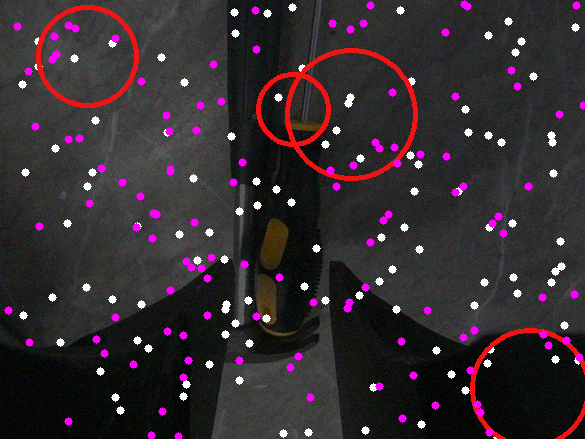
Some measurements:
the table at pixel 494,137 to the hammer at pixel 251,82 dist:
88mm
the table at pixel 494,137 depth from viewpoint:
141mm
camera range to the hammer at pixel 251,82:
131mm
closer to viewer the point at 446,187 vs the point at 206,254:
The point at 446,187
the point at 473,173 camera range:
147mm
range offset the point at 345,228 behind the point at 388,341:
89mm
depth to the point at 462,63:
132mm
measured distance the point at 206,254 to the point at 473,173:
114mm
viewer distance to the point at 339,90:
140mm
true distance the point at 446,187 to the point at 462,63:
44mm
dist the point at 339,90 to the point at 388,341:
96mm
